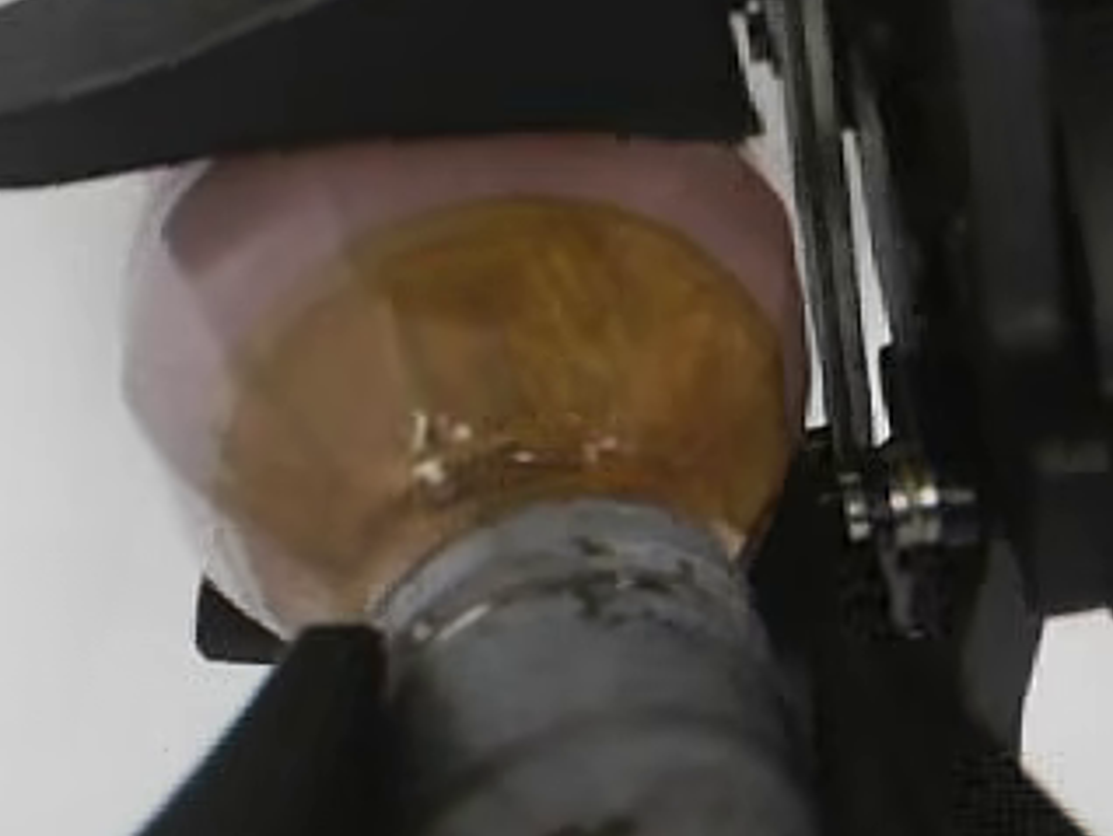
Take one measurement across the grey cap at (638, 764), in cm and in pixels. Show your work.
Physical size: about 2.5 cm
Endpoints: (402, 777), (800, 756)
Apparent size = sqrt((800 - 402)^2 + (777 - 756)^2) = 399 px
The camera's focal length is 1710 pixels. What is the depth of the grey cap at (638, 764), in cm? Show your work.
Depth = focal length * physical size / apparent size = 1710 * 2.5 / 399 = 10.7 cm
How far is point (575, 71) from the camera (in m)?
0.134
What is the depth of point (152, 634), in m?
0.383
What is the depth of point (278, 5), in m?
0.139
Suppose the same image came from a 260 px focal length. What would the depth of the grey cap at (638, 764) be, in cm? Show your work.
Depth = focal length * physical size / apparent size = 260 * 2.5 / 399 = 1.6 cm
